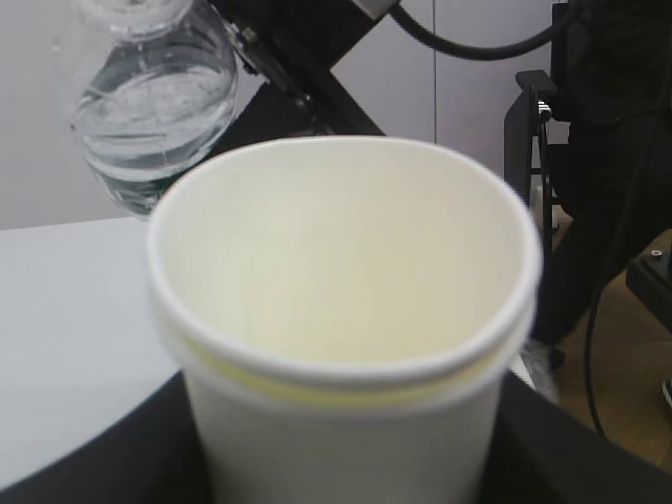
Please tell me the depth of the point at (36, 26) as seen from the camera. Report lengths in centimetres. 68.3
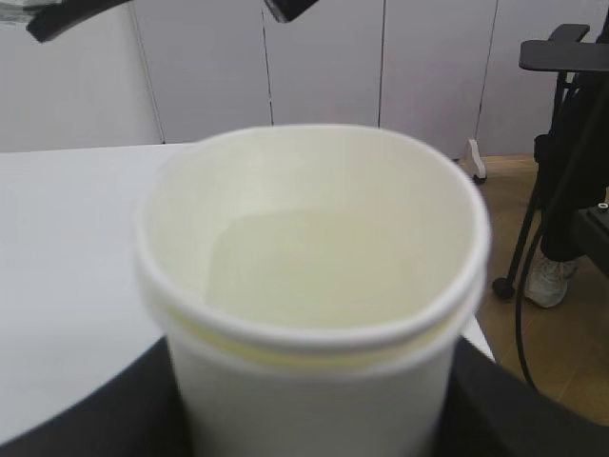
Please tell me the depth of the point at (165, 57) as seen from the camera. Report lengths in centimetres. 150.2
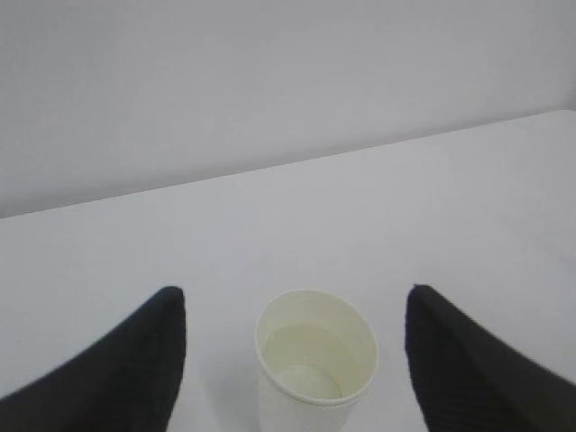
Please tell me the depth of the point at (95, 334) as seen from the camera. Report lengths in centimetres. 33.9
